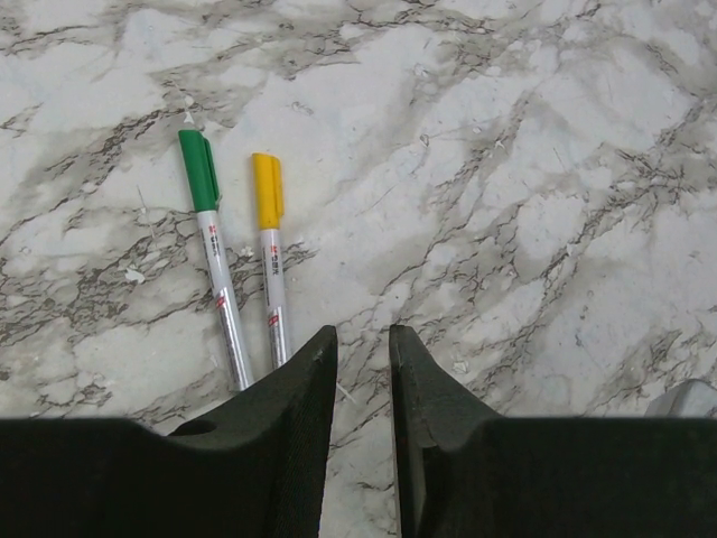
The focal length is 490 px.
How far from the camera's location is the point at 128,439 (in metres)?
0.034

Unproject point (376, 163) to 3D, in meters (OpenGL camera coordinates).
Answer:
(0.012, 0.064, -0.294)

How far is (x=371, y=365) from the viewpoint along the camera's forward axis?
0.925ft

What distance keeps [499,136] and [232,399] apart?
289 millimetres

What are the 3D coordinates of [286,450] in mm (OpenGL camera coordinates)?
(-10, -26, -71)

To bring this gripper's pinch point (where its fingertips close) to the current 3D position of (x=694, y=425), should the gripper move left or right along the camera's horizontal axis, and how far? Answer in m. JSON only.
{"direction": "right", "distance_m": 0.021}

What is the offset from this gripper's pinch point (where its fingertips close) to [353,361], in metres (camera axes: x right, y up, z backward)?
(-0.004, -0.033, -0.129)

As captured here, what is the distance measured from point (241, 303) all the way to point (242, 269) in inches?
0.70

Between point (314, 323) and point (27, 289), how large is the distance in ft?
0.444

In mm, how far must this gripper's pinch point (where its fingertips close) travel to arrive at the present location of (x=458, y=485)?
105

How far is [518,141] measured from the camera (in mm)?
333

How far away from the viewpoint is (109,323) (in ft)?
0.783

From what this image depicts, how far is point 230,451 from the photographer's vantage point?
0.153 ft

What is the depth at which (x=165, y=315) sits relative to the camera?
0.247 m

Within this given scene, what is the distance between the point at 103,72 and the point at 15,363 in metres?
0.144

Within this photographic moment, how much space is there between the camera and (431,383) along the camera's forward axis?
0.096 metres

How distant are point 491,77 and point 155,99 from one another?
0.213 m

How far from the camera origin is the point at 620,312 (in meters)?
0.353

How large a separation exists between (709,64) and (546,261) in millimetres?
269

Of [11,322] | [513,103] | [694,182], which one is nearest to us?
[11,322]

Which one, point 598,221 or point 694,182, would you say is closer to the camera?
point 598,221

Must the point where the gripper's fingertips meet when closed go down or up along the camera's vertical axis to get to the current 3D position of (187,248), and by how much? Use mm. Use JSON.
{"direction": "up", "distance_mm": 31}

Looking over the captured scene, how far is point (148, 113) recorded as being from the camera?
0.252 m

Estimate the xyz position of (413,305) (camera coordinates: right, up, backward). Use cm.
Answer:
(3.4, -2.2, -29.5)

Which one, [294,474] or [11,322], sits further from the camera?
[11,322]

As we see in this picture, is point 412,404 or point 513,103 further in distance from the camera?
point 513,103

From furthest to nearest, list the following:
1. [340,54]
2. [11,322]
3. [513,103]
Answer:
[513,103] > [340,54] > [11,322]
